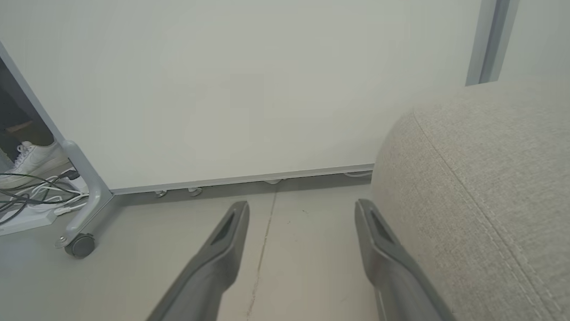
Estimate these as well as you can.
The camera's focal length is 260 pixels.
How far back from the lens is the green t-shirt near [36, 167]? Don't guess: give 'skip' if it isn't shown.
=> skip
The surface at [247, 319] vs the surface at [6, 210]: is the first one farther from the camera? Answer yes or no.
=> no
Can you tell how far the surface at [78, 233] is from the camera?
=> about 678mm
